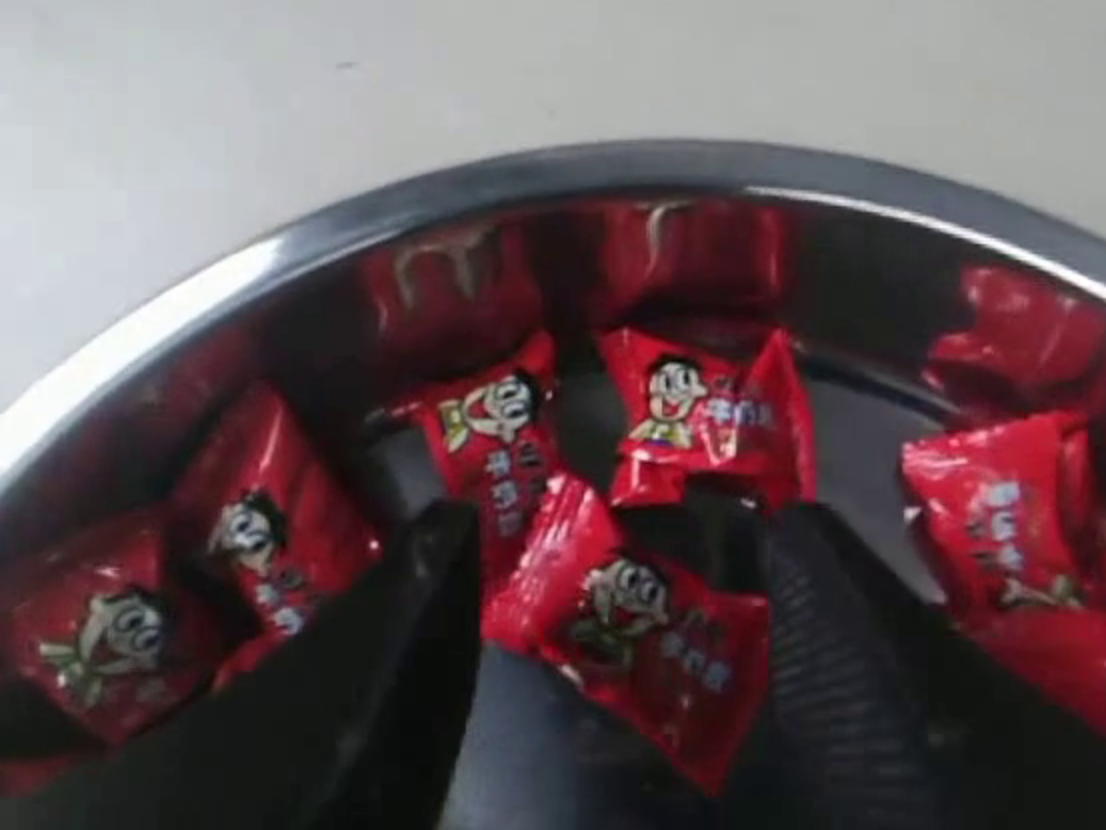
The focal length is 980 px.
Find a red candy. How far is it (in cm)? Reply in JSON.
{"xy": [669, 651], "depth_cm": 14.0}
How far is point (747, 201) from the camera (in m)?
0.133
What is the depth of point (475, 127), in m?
0.175
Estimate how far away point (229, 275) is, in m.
0.126
